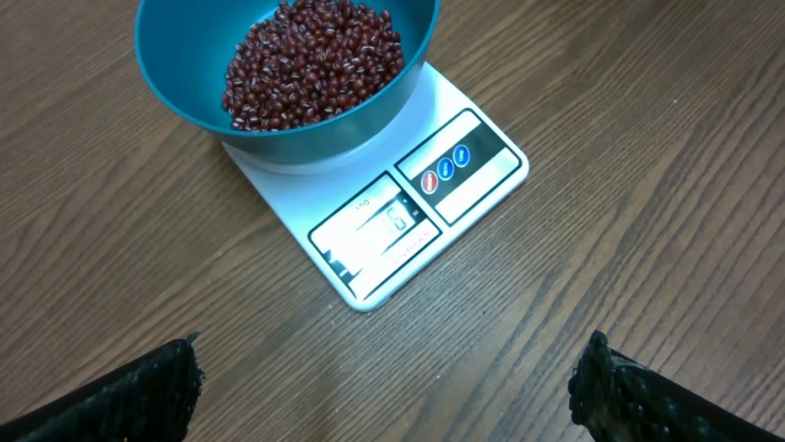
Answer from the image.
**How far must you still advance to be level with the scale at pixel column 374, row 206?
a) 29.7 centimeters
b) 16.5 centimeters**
b)

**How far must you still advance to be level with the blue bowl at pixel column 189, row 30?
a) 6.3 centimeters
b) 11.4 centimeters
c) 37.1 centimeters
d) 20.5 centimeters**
d)

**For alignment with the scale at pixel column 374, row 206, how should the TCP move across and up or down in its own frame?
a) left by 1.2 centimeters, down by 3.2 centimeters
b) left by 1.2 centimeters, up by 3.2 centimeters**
a)

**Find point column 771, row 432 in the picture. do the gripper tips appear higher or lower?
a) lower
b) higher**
b)

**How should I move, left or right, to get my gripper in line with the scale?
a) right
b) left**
b)

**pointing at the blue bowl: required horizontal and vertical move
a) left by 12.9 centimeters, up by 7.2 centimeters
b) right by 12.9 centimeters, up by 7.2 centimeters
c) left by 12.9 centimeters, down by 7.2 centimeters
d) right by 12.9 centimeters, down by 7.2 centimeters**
a)

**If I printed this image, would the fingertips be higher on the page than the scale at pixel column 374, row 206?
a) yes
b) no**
b)

